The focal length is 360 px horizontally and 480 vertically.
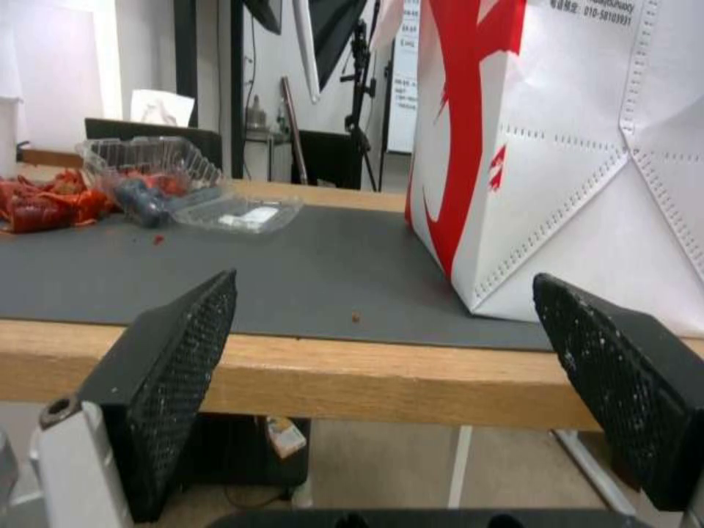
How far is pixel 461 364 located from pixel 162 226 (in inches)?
13.35

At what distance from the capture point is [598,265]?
0.243 m

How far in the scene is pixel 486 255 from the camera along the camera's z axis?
24.0 centimetres

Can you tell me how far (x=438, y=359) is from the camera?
20.0 cm

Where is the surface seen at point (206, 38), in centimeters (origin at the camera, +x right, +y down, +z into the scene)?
(-42.8, -49.3, 103.3)

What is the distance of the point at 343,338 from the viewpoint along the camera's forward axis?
0.212m

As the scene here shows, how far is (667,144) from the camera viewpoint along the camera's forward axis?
233 mm

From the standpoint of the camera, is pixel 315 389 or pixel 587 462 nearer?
pixel 315 389

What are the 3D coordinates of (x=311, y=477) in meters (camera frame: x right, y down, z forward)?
(-0.139, 0.541, 1.184)

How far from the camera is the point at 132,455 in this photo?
0.221 feet

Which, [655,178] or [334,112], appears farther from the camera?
[334,112]

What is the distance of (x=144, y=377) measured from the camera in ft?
0.235

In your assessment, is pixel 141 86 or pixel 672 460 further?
pixel 141 86

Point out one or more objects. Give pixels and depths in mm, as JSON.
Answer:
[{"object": "bag", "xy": [586, 147], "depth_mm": 231}]

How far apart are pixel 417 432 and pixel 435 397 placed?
1.336 meters

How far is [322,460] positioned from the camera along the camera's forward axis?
1.250m

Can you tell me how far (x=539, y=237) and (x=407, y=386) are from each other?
0.127 meters

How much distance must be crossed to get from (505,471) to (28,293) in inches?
55.99
